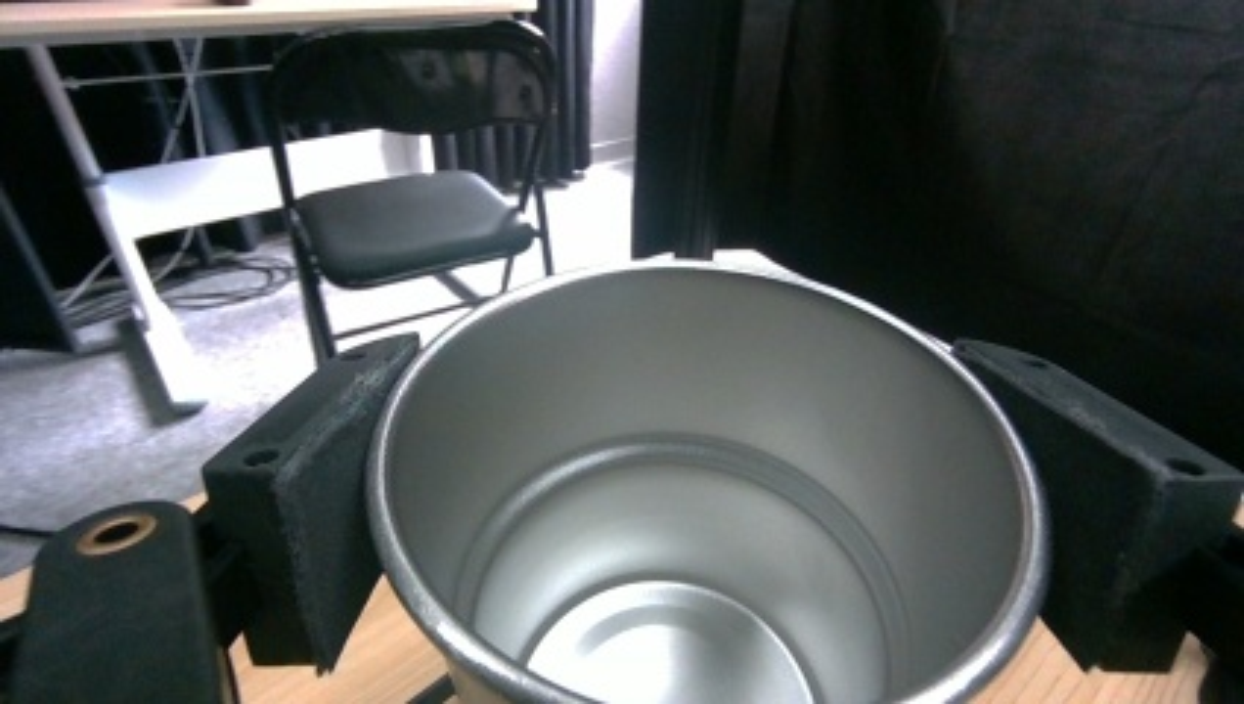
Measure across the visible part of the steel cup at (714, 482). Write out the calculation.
Actual size ≈ 7.6 cm
Endpoints: (371, 482), (1037, 482)
Apparent size = 1037 - 371 = 666 px
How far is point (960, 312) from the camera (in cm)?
129.9
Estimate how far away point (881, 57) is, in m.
1.273
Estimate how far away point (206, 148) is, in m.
1.653
